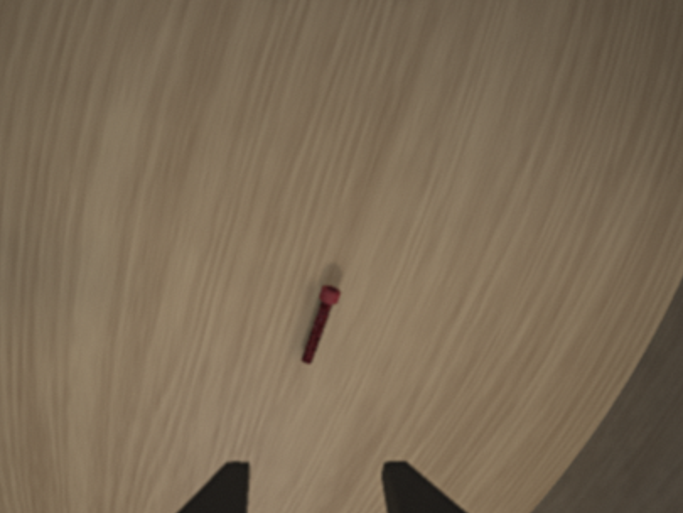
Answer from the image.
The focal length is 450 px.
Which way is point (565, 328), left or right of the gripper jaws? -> Right.
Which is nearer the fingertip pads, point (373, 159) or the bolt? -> The bolt.
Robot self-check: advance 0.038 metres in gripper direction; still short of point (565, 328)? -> Yes.
